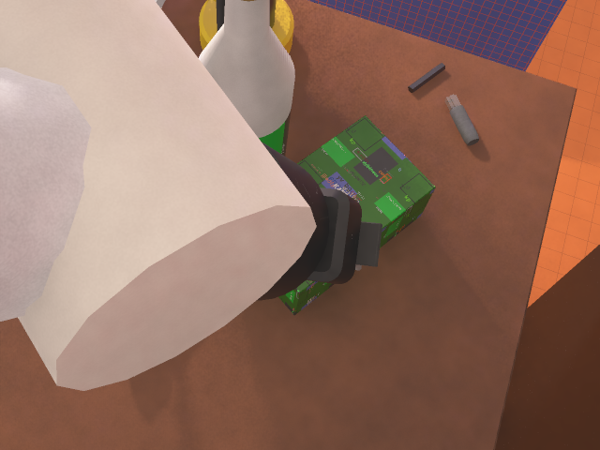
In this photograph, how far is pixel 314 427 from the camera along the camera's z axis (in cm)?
66.2

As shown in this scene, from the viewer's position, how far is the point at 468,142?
2.564 ft

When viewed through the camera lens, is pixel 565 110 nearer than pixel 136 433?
No

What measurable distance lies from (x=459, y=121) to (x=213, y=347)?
13.41 inches

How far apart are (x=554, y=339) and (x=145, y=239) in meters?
1.084

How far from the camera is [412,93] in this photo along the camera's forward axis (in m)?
0.812

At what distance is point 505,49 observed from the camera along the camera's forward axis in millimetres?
1280

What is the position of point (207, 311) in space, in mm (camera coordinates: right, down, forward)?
(-30, 28, 247)

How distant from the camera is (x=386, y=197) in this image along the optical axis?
687mm

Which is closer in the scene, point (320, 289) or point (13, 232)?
point (13, 232)

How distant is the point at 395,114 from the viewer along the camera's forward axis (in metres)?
0.800

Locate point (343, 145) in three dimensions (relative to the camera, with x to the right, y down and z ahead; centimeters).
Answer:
(4.0, -7.3, 70.5)

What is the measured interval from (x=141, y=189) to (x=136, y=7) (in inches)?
2.71

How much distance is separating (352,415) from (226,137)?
498mm

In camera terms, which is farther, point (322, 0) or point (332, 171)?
point (322, 0)

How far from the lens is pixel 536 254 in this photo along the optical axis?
74.7 centimetres

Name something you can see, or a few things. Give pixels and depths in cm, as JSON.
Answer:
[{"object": "plug", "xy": [461, 120], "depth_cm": 78.7}]

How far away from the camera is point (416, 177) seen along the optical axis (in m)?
0.698
